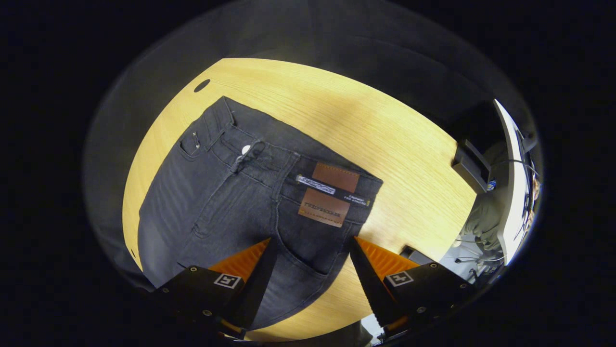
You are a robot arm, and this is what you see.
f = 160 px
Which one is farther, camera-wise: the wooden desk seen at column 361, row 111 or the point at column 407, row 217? wooden desk seen at column 361, row 111
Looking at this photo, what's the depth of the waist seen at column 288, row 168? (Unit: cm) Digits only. 17.9
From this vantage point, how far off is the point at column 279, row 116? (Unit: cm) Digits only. 20.7
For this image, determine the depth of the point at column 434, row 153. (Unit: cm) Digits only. 17.2
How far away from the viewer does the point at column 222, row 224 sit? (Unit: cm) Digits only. 16.7
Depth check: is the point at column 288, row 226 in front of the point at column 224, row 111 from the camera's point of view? Yes.
